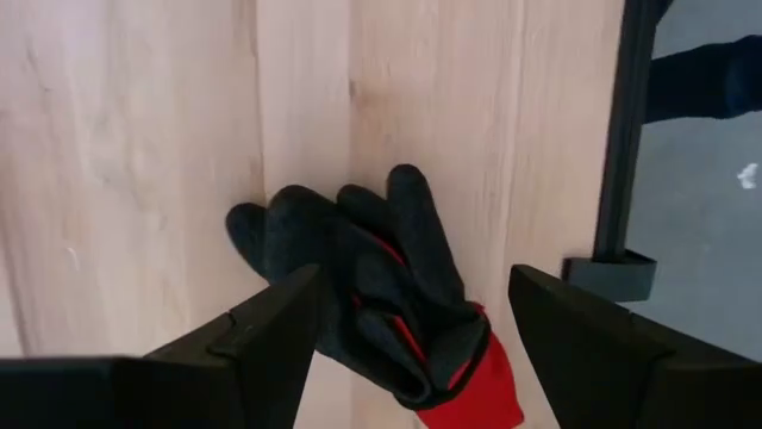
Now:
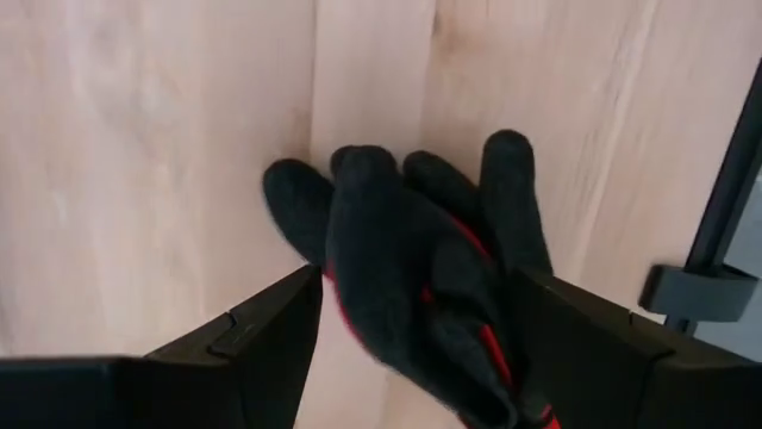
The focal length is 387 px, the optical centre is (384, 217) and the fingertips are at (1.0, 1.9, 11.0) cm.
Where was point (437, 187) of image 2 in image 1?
[360, 212]
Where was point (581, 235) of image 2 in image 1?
[496, 239]
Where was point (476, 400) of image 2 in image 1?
[401, 380]
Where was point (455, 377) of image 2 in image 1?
[380, 361]
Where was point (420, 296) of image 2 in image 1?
[350, 299]
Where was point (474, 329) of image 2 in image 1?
[389, 321]
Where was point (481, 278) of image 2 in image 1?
[394, 282]
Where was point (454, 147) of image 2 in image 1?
[378, 178]
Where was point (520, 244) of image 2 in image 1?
[421, 253]
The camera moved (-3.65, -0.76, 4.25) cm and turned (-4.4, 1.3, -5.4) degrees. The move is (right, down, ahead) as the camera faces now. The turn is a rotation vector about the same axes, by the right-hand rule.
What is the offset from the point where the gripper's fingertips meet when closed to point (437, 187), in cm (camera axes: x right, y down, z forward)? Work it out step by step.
Same point in image 1: (360, 212)
Lens distortion: small
Without the rotation = (360, 212) rotated by (4.4, -1.3, 5.4) degrees = (353, 180)
Parallax in x = 353 - 437 = -84 px
Pixels from centre = 353 - 384 = -31 px
Depth = (focal length * move right - pixels from centre * move ahead) / parallax = (387 * (-3.65) - (-31) * 4.25) / (-84) = (-1412.55 - (-131.75)) / (-84) = -1280.8 / (-84) = 15.2 cm
Right of the camera = (x - centre x) * depth / focal length = (437 - 384) * 15.2 / 387 = 2.1 cm
Down from the camera = (y - centre y) * depth / focal length = (187 - 217) * 15.2 / 387 = -1.2 cm
From the fingertips = (right, down, depth) - fingertips = (2.1, -1.2, 15.2) - (1.0, 1.9, 11.0) = (1.1, -3.1, 4.2) cm
Between the fingers? no
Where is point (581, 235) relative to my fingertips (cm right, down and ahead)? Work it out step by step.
Same point in image 1: (496, 239)
Lens distortion: small
Without the rotation = (496, 239) rotated by (4.4, -1.3, 5.4) degrees = (485, 219)
Parallax in x = 485 - 581 = -96 px
Pixels from centre = 485 - 384 = 101 px
Depth = (focal length * move right - pixels from centre * move ahead) / parallax = (387 * (-3.65) - 101 * 4.25) / (-96) = (-1412.55 - 429.25) / (-96) = -1841.8 / (-96) = 19.2 cm
Right of the camera = (x - centre x) * depth / focal length = (581 - 384) * 19.2 / 387 = 9.8 cm
Down from the camera = (y - centre y) * depth / focal length = (235 - 217) * 19.2 / 387 = 0.9 cm
From the fingertips = (right, down, depth) - fingertips = (9.8, 0.9, 19.2) - (1.0, 1.9, 11.0) = (8.8, -1.0, 8.2) cm
Between the fingers? no
